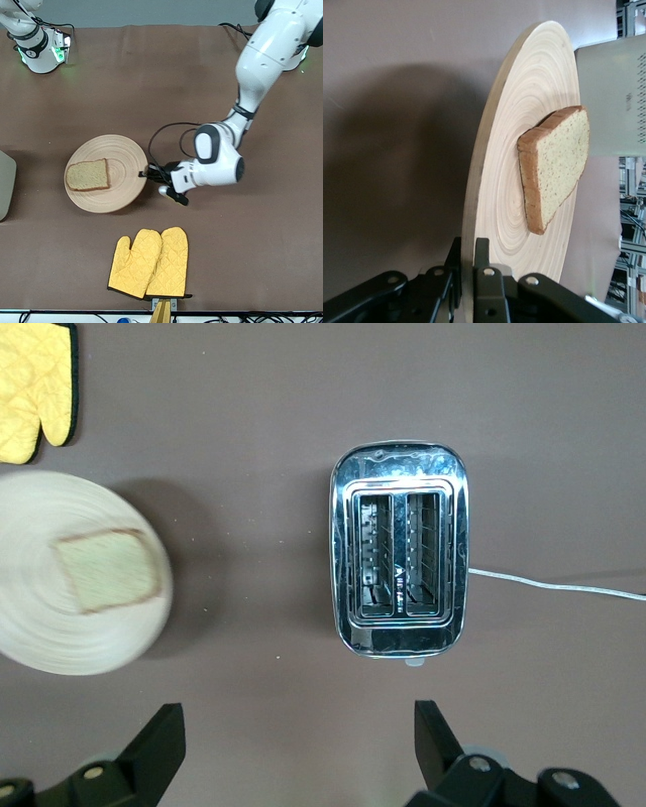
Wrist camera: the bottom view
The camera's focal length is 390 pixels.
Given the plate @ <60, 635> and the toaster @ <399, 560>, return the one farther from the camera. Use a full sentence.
Between the plate @ <60, 635> and the toaster @ <399, 560>, the object deeper in the scene is the plate.
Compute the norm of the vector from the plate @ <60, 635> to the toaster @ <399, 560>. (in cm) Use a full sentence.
The 3D distance between the plate @ <60, 635> and the toaster @ <399, 560> comes to 56cm.
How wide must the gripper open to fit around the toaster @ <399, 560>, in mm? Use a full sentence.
The span of the toaster @ <399, 560> from edge to edge is 154mm.
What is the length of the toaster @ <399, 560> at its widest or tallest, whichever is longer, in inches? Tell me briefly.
The length of the toaster @ <399, 560> is about 10in.
